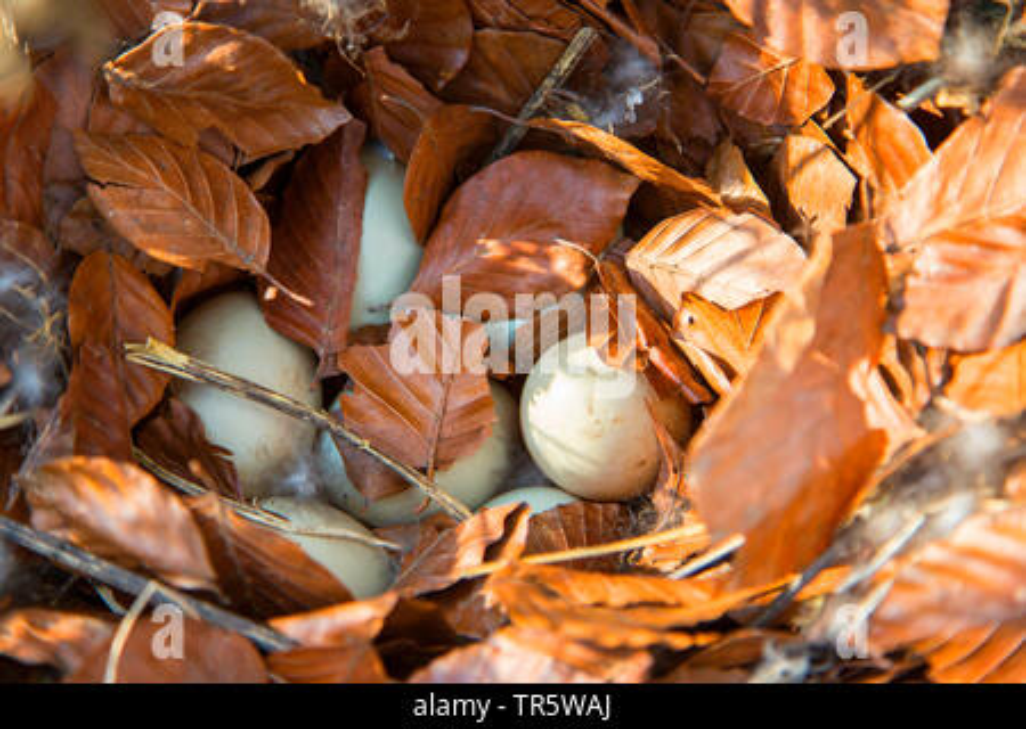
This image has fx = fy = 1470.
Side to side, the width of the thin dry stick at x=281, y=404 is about 0.4 centimeters.
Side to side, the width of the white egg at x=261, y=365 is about 3.9 centimeters.
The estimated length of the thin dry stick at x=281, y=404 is 10.7 centimeters.
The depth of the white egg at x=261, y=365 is 43.9 centimeters.
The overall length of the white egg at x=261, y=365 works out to 5.7 centimeters.
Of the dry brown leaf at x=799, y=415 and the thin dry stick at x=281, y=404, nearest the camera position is the dry brown leaf.
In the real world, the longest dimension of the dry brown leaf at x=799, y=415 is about 8.9 centimeters.
